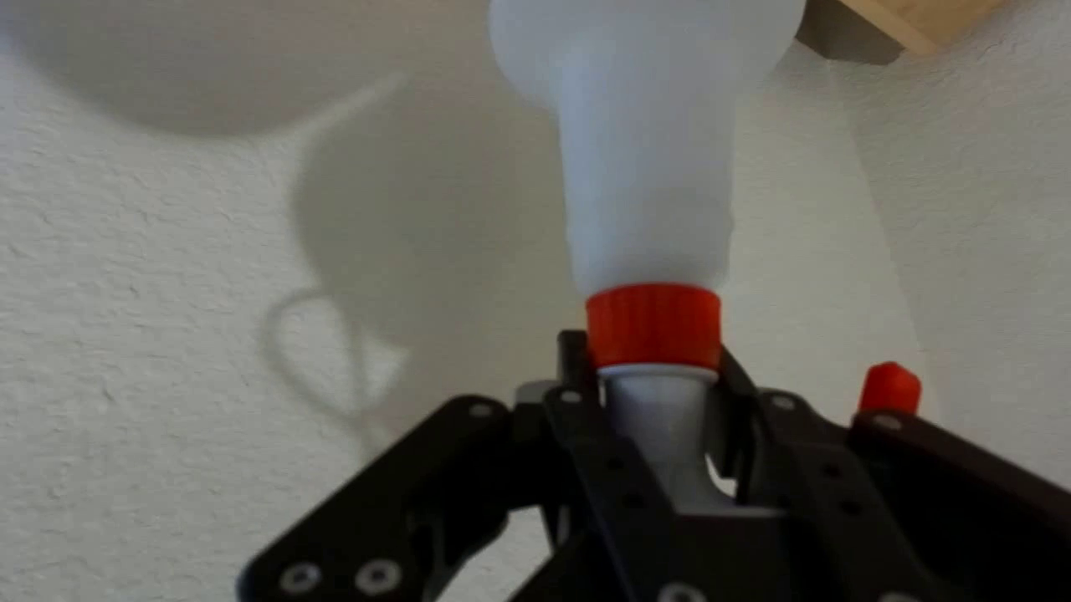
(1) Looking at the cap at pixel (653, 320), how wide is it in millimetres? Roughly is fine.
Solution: Just about 19 mm.
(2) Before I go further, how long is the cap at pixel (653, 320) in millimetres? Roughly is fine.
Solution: It comes to about 32 mm.
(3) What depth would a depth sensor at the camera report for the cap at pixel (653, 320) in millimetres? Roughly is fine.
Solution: I'd estimate 144 mm.
